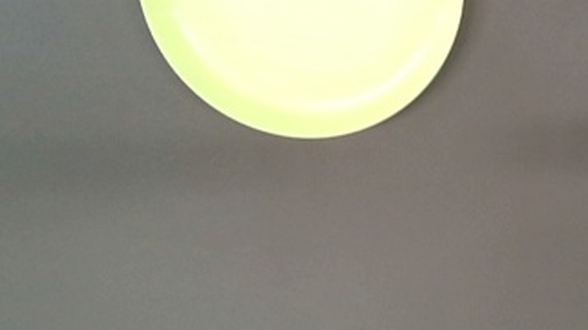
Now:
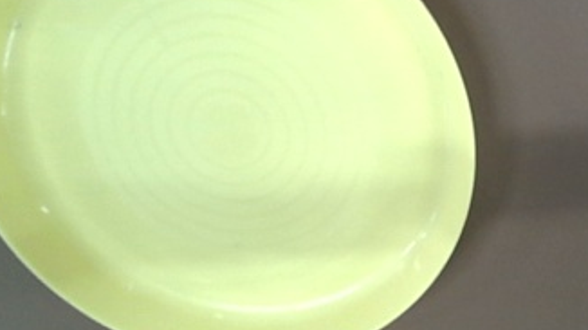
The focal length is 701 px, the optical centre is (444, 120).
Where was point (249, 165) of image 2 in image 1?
[319, 2]
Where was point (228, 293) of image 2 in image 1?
[293, 93]
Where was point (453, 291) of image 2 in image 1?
[441, 99]
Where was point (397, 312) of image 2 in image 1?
[406, 103]
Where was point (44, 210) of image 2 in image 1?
[179, 27]
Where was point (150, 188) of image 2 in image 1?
[252, 16]
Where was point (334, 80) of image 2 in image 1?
out of view
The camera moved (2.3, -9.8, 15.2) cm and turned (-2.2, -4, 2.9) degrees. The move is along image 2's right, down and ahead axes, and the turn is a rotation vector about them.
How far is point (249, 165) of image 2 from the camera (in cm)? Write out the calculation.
Same point in image 1: (319, 2)
Lens distortion: small
With the camera's turn undone = (319, 2) rotated by (2.2, 4, -2.9) degrees = (362, -19)
Disparity in y = -19 - 165 = -184 px
Pixels from centre = -19 - 120 = -139 px
Depth = (focal length * move down - pixels from centre * move ahead) / disparity = (701 * (-9.8) - (-139) * 15.2) / (-184) = (-6869.8 - (-2112.8)) / (-184) = -4757 / (-184) = 25.9 cm
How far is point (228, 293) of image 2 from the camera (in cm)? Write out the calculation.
Same point in image 1: (293, 93)
Lens distortion: small
With the camera's turn undone = (293, 93) rotated by (2.2, 4, -2.9) degrees = (341, 73)
Disparity in y = 73 - 293 = -220 px
Pixels from centre = 73 - 120 = -47 px
Depth = (focal length * move down - pixels from centre * move ahead) / disparity = (701 * (-9.8) - (-47) * 15.2) / (-220) = (-6869.8 - (-714.4)) / (-220) = -6155.4 / (-220) = 28.0 cm
